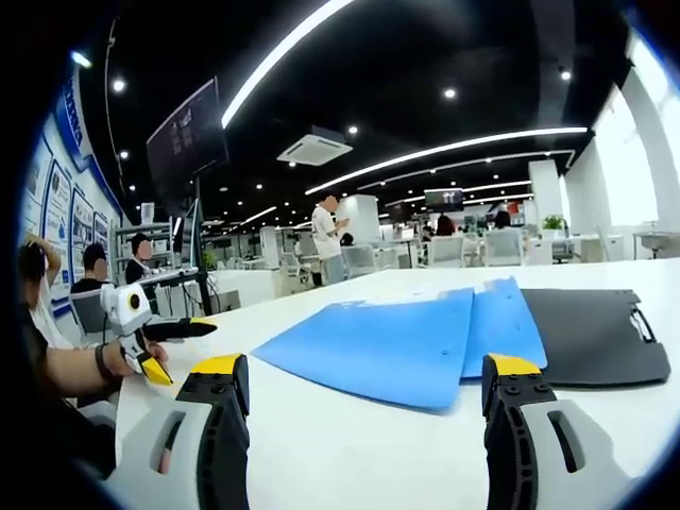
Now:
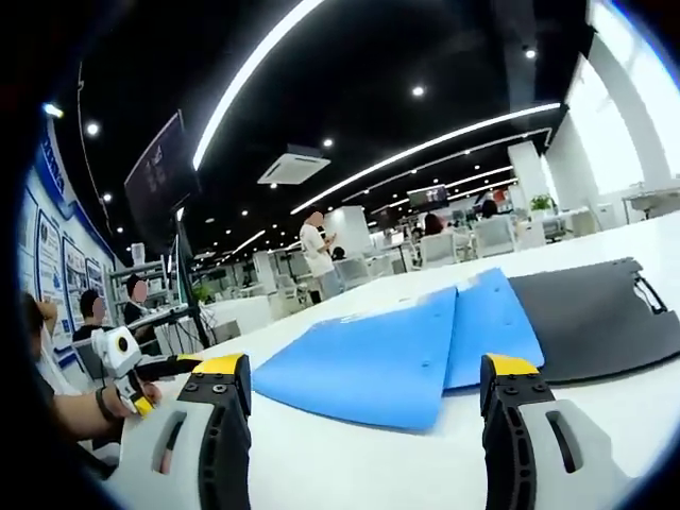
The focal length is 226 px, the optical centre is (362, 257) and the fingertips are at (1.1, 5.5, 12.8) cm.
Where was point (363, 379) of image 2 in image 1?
[382, 361]
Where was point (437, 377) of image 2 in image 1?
[455, 366]
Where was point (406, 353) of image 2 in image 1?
[425, 341]
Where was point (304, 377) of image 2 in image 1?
[319, 354]
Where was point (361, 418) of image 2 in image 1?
[376, 394]
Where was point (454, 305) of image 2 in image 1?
[471, 305]
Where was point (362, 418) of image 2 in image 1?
[377, 394]
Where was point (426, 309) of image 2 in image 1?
[445, 305]
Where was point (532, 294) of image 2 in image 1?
[541, 306]
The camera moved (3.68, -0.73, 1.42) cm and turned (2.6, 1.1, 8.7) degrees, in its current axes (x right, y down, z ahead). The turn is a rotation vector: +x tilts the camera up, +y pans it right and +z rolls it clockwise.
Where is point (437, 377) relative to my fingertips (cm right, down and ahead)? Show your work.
In image 1: (455, 366)
Lens distortion: too large to triangulate
Depth by eye: about 18.1 cm
Right of the camera: about 7.1 cm
Down from the camera: about 11.2 cm
Offset = (right, down, depth) - fingertips = (7.1, 11.2, 18.1) - (1.1, 5.5, 12.8) = (6.0, 5.7, 5.3) cm
Between the fingers? no
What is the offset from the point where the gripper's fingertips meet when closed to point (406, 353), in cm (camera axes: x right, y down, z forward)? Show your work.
In image 1: (425, 341)
Lens distortion: too large to triangulate
Depth by eye: about 24.0 cm
Right of the camera: about 5.1 cm
Down from the camera: about 11.0 cm
Offset = (right, down, depth) - fingertips = (5.1, 11.0, 24.0) - (1.1, 5.5, 12.8) = (4.0, 5.5, 11.2) cm
Between the fingers? no
